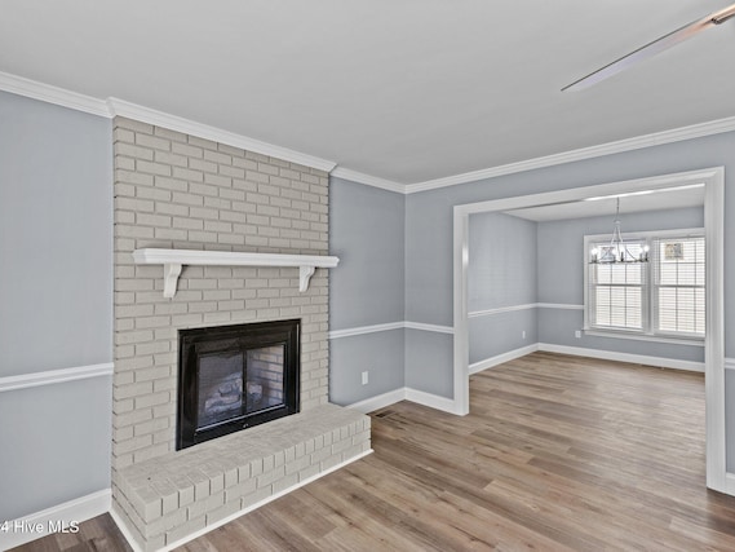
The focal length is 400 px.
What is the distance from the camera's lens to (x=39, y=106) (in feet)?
7.65

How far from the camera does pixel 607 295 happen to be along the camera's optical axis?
689cm

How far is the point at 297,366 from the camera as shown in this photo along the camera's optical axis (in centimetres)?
352

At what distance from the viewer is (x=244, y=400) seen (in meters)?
3.13

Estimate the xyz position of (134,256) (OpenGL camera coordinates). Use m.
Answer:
(-1.44, 0.12, -2.51)

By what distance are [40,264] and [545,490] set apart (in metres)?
3.49

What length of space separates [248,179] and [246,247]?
1.78ft

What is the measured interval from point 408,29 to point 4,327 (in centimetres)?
258

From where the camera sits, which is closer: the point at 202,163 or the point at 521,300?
the point at 202,163

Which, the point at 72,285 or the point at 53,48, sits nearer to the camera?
the point at 53,48

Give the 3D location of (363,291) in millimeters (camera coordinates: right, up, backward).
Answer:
(-38, -163, -4228)

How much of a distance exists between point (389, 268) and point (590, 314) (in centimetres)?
453

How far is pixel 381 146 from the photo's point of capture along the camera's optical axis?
10.8ft

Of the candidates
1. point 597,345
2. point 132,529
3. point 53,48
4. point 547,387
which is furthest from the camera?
point 597,345

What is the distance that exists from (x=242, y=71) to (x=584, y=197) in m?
2.81

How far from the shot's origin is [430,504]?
260 cm

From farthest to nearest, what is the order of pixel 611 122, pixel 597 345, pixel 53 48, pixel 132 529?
1. pixel 597 345
2. pixel 611 122
3. pixel 132 529
4. pixel 53 48

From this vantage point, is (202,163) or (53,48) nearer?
(53,48)

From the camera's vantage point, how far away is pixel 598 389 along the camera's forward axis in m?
5.08

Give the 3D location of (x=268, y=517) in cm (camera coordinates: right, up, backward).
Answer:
(-61, -149, -249)

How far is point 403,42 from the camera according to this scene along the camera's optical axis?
182 cm

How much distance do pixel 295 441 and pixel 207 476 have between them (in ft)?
2.14

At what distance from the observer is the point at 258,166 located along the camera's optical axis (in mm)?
3249
